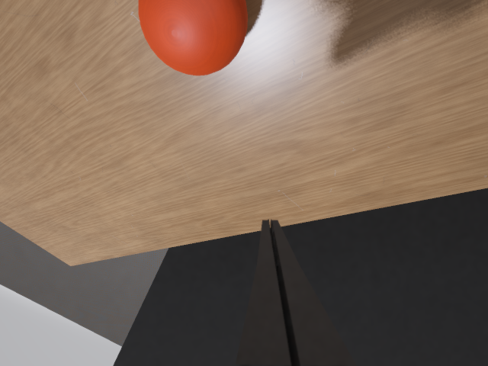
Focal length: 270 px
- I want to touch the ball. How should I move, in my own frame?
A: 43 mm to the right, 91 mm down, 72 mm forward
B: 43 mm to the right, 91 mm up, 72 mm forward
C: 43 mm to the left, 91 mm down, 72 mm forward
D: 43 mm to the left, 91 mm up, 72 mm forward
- D: 43 mm to the left, 91 mm up, 72 mm forward
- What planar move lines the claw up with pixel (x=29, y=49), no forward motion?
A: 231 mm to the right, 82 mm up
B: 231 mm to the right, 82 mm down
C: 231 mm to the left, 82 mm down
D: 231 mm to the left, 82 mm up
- D: 231 mm to the left, 82 mm up
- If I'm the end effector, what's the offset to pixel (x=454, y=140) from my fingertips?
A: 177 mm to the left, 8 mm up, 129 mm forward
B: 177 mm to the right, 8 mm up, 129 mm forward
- B: 177 mm to the right, 8 mm up, 129 mm forward
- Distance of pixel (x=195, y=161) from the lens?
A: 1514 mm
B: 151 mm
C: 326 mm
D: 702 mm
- C: 326 mm
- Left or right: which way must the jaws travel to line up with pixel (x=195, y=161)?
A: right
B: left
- B: left
